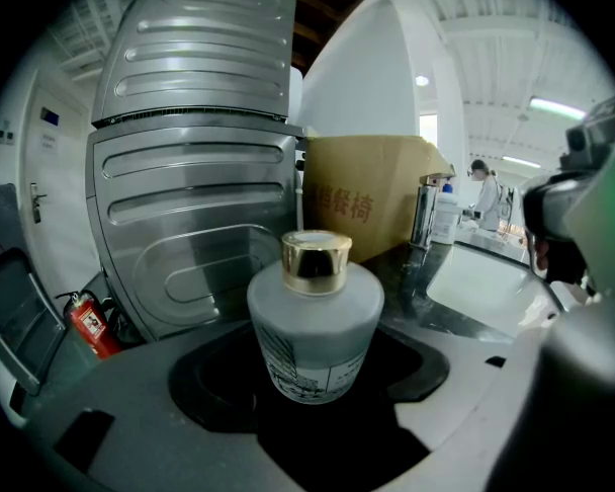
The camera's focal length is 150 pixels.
> Tell me the distance between the camera and the spot at pixel (x=193, y=325). Roughly is fine.
~0.33 metres
> What's the depth to the spot at pixel (x=243, y=190)? Roughly is fine.
~0.33 metres
> Which one is farther, camera-wise: the spot at pixel (x=386, y=282) or the spot at pixel (x=230, y=129)?
the spot at pixel (x=230, y=129)
> So how far away from us is the spot at pixel (x=294, y=229) in this picture? Roughly is fine.
~0.46 metres
> The spot at pixel (x=184, y=155) is how far from the spot at pixel (x=218, y=173)? Roughly is fine.
~0.08 metres
> Give the depth of the spot at pixel (x=184, y=155) relative to the camera. Roughly is fine.
~0.23 metres
